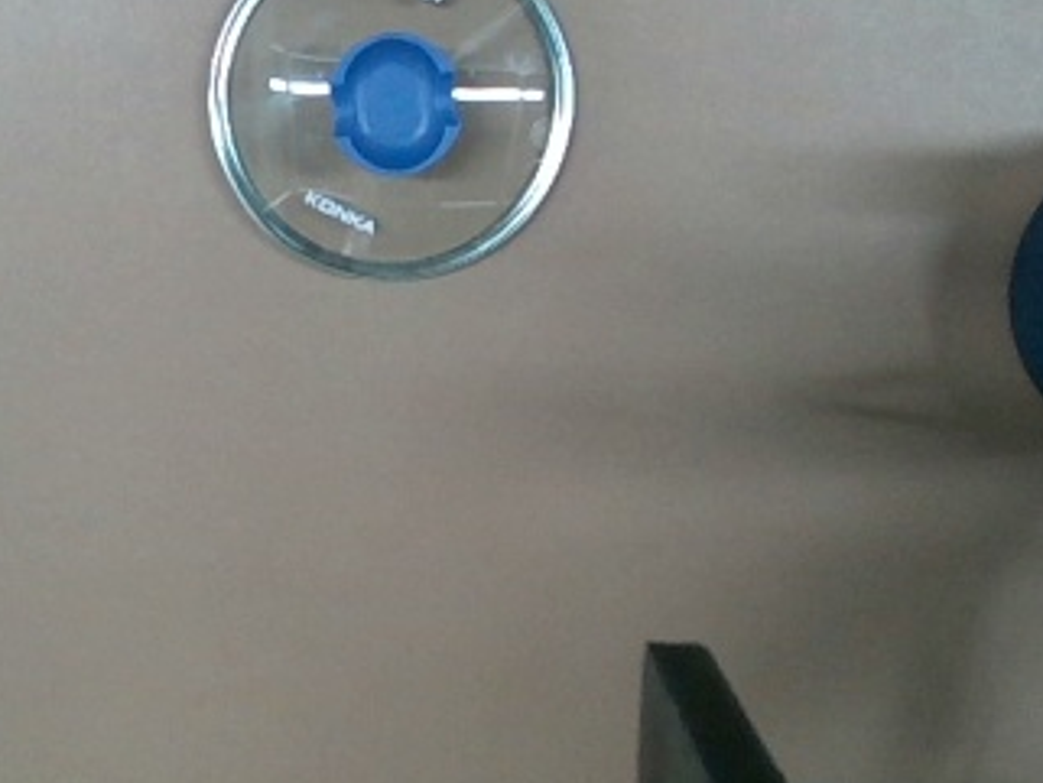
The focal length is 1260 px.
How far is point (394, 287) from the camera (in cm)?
61.9
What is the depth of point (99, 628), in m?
0.64
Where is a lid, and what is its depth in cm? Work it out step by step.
Location: (388, 63)
Endpoints: (209, 99), (573, 99)
Size in pixels = 573 - 209 = 364 px
Physical size ≈ 17.4 cm
Depth = focal length × physical size / size in pixels = 1260 × 17.4 / 364 = 60.2 cm
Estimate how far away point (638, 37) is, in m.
0.61
